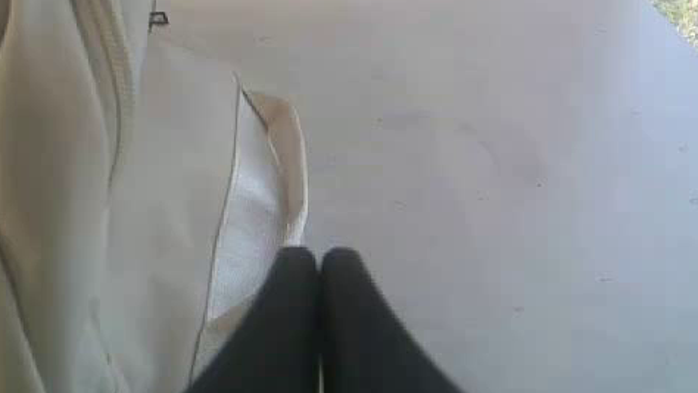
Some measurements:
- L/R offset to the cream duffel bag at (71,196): Left 6 centimeters.
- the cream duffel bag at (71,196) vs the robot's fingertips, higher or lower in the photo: Higher.
